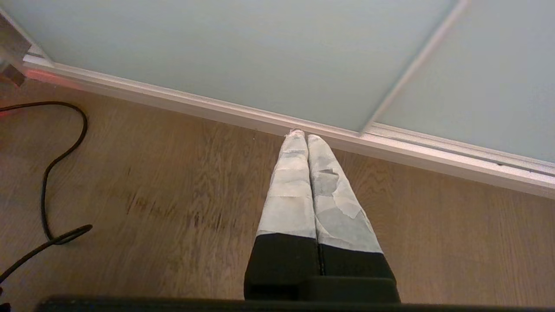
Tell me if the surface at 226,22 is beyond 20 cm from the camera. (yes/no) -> yes
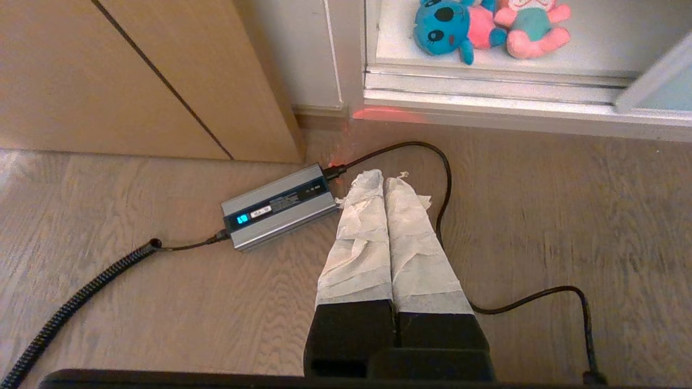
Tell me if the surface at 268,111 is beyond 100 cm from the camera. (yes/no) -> no
